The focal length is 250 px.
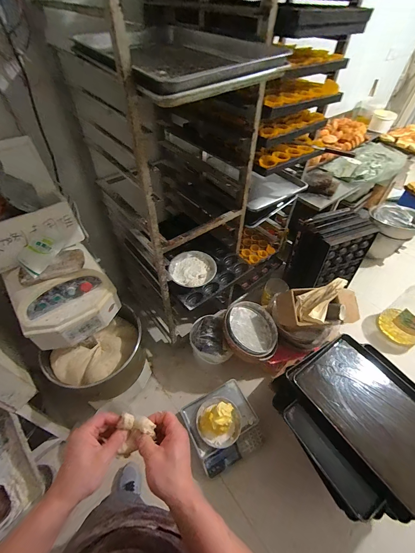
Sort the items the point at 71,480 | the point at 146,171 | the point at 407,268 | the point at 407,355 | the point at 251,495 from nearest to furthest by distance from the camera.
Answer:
the point at 71,480, the point at 146,171, the point at 251,495, the point at 407,355, the point at 407,268

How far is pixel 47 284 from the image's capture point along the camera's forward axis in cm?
88.2

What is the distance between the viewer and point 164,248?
3.117ft

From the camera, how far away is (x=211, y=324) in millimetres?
1430

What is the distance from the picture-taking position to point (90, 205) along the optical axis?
1.332m

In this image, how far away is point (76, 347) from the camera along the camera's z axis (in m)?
1.143

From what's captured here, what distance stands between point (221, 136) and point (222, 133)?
2.3cm

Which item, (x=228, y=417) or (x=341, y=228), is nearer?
(x=228, y=417)

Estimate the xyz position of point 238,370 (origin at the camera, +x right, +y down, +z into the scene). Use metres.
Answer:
(0.193, 0.591, 1.565)

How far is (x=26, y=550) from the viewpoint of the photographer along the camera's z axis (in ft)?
1.028

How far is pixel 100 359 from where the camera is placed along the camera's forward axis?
112.7cm

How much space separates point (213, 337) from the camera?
139.5cm

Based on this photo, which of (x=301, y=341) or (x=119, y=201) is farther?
(x=301, y=341)

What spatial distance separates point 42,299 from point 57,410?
616 millimetres

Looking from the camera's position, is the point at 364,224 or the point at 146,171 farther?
the point at 364,224

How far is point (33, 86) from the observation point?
2.936ft

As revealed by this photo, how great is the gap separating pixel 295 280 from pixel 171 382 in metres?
1.122

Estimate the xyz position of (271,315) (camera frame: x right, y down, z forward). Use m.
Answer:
(0.379, 0.234, 1.484)

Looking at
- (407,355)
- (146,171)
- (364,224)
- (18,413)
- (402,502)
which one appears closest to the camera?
(146,171)

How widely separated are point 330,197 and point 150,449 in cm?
164.8

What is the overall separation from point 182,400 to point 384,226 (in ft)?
6.813

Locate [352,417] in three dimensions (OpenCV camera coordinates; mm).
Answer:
(611, 591, 1048)

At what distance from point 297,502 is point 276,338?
0.753 metres
